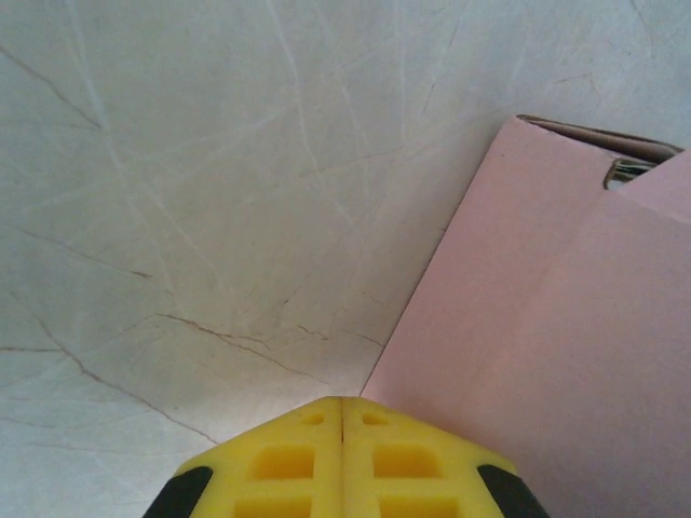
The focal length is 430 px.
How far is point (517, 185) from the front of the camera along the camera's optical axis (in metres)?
0.077

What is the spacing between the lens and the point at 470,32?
7.0cm

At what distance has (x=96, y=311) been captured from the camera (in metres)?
0.065

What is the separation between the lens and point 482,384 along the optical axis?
7.6 cm

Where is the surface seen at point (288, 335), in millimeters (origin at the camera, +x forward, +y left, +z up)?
(88, 10, -15)

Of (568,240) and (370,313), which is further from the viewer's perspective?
(370,313)

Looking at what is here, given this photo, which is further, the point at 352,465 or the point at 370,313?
the point at 370,313

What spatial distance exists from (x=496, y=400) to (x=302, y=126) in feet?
0.184

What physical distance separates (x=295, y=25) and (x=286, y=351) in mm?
62

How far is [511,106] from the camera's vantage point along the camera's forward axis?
8.3cm

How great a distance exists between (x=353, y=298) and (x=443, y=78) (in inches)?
1.82

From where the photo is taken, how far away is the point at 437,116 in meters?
0.076

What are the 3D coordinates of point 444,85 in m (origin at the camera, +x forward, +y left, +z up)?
(0.073, -0.018, 0.030)

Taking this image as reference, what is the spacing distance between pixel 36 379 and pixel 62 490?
0.031 metres

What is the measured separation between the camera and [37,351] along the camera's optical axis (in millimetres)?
63

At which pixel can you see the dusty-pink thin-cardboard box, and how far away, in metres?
(541, 323), 0.069 metres

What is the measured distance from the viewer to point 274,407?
0.099 m
